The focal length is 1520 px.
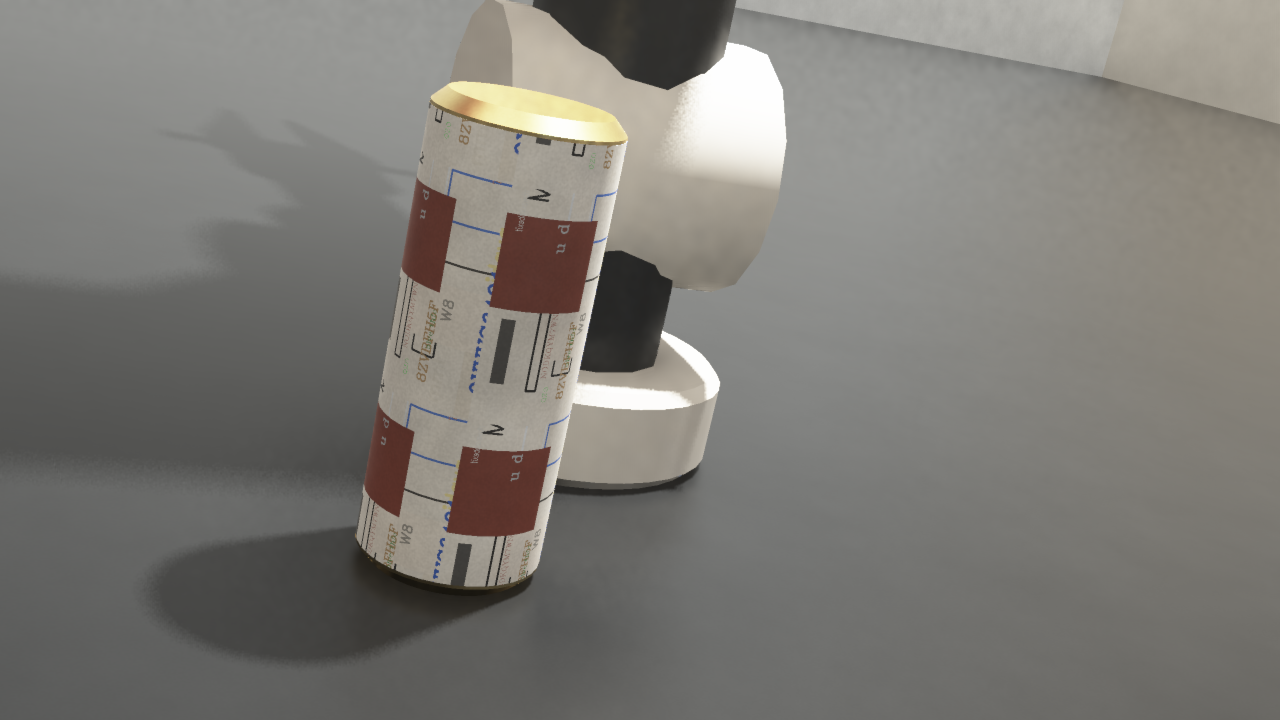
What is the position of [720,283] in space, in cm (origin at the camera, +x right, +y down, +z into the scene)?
(2.9, -2.7, 53.7)

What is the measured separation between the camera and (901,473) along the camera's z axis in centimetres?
60.0

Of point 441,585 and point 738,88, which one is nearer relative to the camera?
point 441,585

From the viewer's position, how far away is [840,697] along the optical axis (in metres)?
0.41

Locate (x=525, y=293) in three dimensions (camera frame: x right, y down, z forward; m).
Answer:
(-0.029, -0.017, 0.389)

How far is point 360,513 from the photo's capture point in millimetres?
425

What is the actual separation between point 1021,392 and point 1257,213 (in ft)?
4.05

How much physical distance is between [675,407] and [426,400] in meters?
0.14

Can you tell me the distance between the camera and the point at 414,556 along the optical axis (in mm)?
410

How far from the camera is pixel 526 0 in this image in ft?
8.81

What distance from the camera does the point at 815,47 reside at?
10.392 ft

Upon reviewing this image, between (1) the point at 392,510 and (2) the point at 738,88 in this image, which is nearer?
(1) the point at 392,510

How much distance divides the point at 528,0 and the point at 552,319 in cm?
239.3

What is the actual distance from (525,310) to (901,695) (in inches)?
5.83

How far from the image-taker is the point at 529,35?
486mm

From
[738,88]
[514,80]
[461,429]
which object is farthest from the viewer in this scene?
[738,88]

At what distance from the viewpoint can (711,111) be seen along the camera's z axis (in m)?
0.50

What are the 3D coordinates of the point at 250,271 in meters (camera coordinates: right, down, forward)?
(-0.174, -0.040, 0.678)

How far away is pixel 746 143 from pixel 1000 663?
18.6 centimetres

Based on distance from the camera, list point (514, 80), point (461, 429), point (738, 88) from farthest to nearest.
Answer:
1. point (738, 88)
2. point (514, 80)
3. point (461, 429)

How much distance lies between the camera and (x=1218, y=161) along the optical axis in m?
2.51

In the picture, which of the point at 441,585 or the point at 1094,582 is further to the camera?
the point at 1094,582

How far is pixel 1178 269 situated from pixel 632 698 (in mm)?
1012
